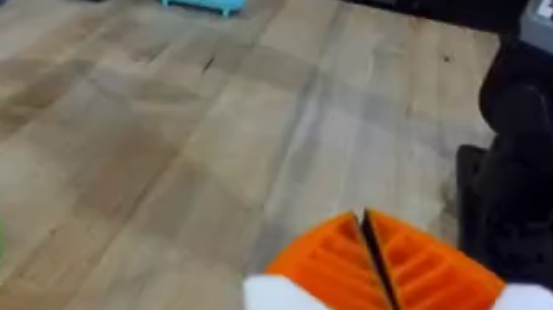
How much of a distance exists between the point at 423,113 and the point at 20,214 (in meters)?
0.44

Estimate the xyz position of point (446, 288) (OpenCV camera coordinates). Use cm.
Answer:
(4.0, 3.2, 14.1)

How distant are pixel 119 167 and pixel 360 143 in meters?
0.24

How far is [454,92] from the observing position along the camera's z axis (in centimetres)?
72.3

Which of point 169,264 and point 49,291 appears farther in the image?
point 169,264

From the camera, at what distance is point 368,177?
531mm

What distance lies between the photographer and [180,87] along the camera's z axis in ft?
2.02

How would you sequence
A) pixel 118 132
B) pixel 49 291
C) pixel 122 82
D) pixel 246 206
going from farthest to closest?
pixel 122 82 → pixel 118 132 → pixel 246 206 → pixel 49 291

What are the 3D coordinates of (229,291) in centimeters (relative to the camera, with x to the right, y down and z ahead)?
(-3.1, 9.1, 38.2)

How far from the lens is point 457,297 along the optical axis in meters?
0.14

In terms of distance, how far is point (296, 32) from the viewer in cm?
80.6

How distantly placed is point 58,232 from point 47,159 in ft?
0.30

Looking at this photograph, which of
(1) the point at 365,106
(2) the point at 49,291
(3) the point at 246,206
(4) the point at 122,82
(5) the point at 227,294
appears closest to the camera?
(2) the point at 49,291

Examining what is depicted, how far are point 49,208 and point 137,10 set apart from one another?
428 mm

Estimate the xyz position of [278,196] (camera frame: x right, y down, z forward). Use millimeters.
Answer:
(2, 35, 482)

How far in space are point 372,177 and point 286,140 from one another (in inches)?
3.43

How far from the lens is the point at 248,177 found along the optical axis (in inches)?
19.57

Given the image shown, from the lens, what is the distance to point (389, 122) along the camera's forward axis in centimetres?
62.9

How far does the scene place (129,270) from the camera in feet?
1.25

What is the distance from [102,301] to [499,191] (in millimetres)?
307

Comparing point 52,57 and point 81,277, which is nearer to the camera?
point 81,277

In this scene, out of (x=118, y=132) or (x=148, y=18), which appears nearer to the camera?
(x=118, y=132)

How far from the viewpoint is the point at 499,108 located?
0.45 metres
